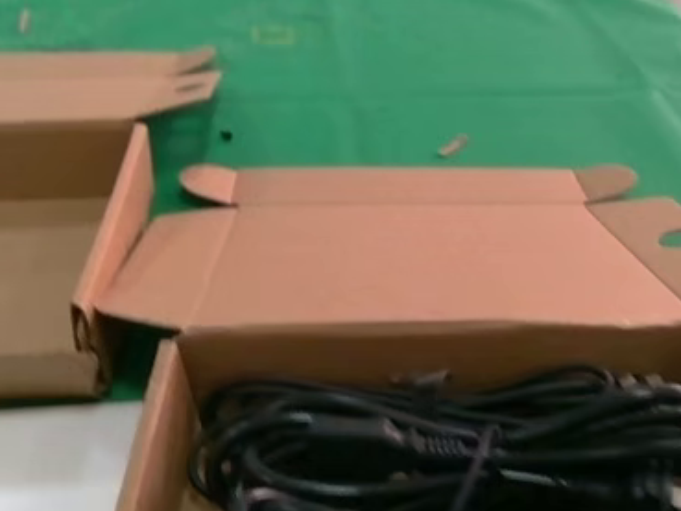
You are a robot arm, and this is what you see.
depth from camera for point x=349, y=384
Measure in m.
~0.324 m.

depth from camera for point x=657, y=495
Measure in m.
~0.240 m.

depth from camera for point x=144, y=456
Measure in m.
~0.262 m.

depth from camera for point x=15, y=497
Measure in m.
~0.311 m.

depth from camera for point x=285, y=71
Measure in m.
~0.640 m.

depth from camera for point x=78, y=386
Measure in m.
~0.343 m.

